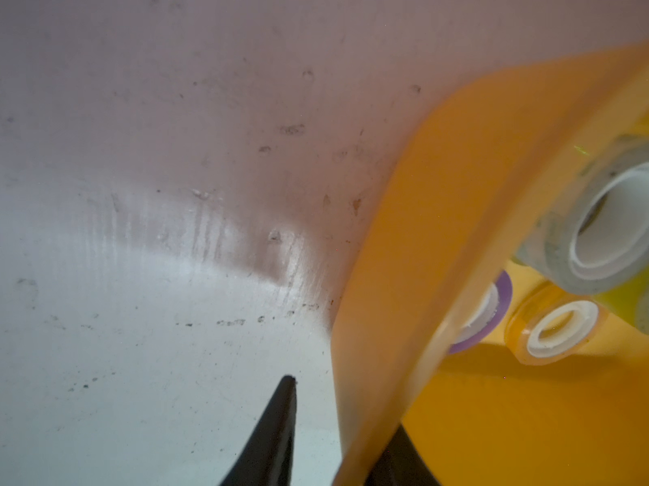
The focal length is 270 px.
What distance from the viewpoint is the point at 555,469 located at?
5.69 inches

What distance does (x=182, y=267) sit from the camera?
0.347ft

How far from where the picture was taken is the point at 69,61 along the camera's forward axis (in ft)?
0.239

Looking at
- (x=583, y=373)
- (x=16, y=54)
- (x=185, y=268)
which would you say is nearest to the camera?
(x=16, y=54)

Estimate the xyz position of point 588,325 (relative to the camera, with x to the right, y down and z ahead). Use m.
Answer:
(0.148, 0.043, 0.152)

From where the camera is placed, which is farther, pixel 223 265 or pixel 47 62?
pixel 223 265

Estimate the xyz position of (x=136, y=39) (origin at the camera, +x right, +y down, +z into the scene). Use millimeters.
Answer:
(-51, -52, 73)

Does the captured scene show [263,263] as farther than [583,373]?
No

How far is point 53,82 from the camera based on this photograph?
7.4 cm

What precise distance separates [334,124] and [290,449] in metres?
0.099

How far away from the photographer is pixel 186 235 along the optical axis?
0.330ft

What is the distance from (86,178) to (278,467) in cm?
9.8

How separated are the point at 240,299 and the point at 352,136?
0.252 ft

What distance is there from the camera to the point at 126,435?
0.473 ft

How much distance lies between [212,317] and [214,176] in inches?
2.32

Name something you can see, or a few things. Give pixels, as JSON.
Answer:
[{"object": "box", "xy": [419, 252]}]

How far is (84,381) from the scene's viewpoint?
0.403 feet

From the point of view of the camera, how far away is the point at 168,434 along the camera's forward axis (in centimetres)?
14.9
